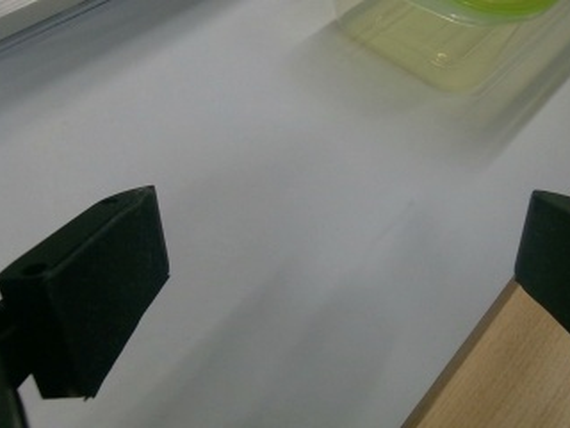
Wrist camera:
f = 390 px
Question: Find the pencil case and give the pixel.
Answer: No pencil case visible

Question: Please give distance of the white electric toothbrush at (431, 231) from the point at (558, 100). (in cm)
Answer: Not in the image

Question: Point to a green container, then give the depth in cm.
Answer: (472, 36), 20.0 centimeters

